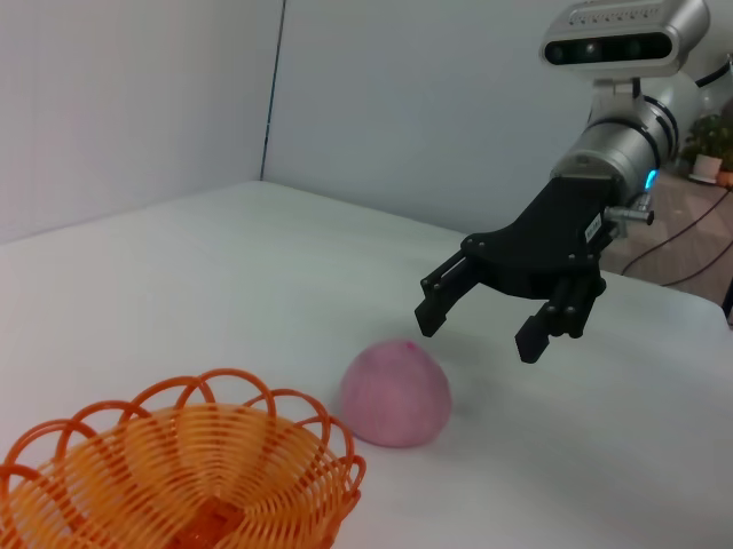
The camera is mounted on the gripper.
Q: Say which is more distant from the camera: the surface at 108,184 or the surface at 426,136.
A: surface at 426,136
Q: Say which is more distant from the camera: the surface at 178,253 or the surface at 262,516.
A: surface at 178,253
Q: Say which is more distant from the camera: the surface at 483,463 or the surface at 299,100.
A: surface at 299,100
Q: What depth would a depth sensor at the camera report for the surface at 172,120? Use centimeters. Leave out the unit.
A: 66.6
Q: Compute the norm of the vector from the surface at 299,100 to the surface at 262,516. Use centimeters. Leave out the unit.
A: 61.6
